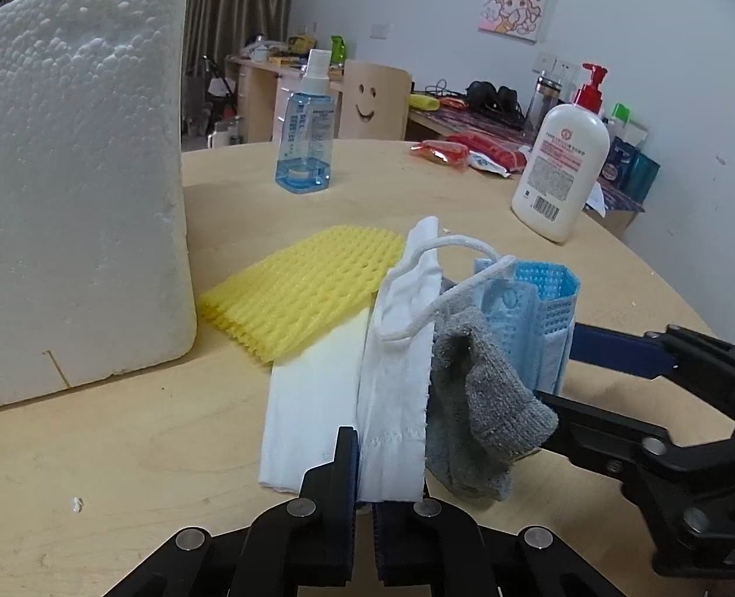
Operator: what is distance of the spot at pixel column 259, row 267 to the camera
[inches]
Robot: Around 7.4 inches.
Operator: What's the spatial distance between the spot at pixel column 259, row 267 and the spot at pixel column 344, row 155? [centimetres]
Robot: It comes to 27.4 centimetres.
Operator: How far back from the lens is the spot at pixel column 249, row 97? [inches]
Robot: Depth: 80.3 inches.
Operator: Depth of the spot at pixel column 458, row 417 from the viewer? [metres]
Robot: The depth is 0.106 metres.
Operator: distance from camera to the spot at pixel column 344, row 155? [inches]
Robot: The spot at pixel column 344, row 155 sits about 16.2 inches away.
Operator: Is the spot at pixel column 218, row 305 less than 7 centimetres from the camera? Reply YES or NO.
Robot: NO
